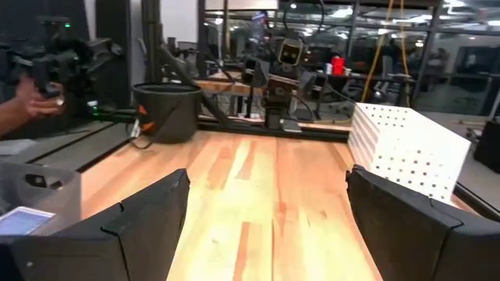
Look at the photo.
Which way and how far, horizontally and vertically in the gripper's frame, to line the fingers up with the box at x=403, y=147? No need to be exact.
26 cm to the right / 11 cm down
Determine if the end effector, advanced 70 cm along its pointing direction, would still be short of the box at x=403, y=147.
no
